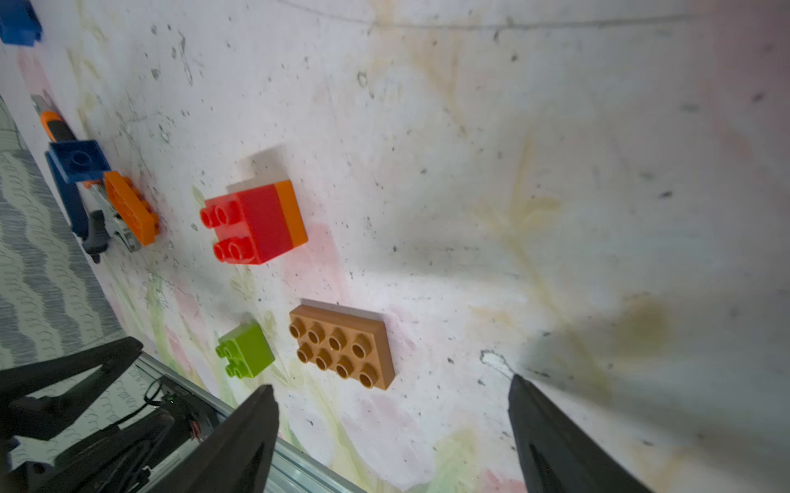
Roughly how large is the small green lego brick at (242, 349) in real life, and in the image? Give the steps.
Real size ≈ 3.6 cm
Endpoints: (233, 330), (256, 375)
Size in pixels = √((256 − 233)² + (375 − 330)²) = 51 px
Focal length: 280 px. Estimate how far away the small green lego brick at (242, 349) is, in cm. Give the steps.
Depth = focal length × real size ÷ size in pixels = 280 × 3.6 ÷ 51 = 19.8 cm
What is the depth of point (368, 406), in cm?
16.9
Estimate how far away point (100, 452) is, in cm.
14.8
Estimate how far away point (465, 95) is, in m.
0.085
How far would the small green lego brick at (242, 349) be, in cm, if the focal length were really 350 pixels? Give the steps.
Depth = focal length × real size ÷ size in pixels = 350 × 3.6 ÷ 51 = 24.7 cm
